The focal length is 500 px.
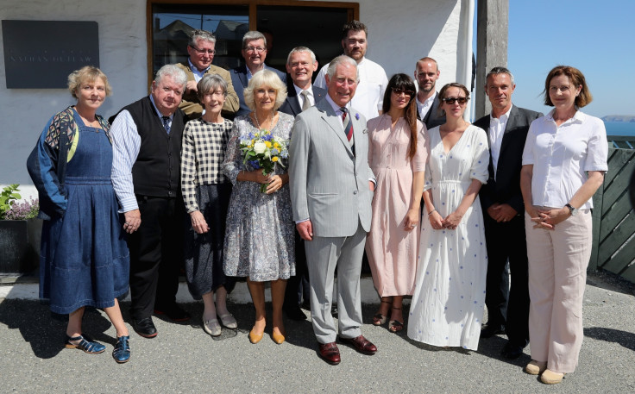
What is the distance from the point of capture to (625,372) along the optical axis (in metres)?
3.80

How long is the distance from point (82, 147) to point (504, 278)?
354cm

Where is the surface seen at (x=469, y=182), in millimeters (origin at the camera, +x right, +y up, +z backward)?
(1207, 116, -3998)

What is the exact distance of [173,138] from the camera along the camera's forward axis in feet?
13.6

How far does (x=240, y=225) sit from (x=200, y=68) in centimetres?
169

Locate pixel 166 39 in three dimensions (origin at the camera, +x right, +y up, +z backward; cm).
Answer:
(-185, 194, -621)

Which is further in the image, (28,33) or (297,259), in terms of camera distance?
(28,33)

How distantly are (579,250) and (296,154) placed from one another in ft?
6.89

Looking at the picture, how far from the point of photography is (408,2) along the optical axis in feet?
20.9

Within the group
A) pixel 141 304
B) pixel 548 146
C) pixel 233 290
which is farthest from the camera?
pixel 233 290

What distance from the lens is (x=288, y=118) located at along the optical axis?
13.3 feet

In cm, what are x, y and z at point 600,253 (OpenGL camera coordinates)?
(377, -75, -673)

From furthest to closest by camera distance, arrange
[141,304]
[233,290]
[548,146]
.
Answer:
1. [233,290]
2. [141,304]
3. [548,146]

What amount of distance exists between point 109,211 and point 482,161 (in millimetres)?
2885

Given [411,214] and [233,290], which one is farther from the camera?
[233,290]

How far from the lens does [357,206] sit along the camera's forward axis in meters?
3.83

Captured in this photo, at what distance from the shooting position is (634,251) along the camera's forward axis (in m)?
6.27

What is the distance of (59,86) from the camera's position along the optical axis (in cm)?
592

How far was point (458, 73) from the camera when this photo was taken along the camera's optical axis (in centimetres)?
646

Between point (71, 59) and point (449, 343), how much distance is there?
17.0 ft

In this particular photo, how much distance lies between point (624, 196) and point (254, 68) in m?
5.03

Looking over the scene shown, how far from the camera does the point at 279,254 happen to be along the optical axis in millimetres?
4023

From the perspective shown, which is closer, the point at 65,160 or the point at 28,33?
the point at 65,160
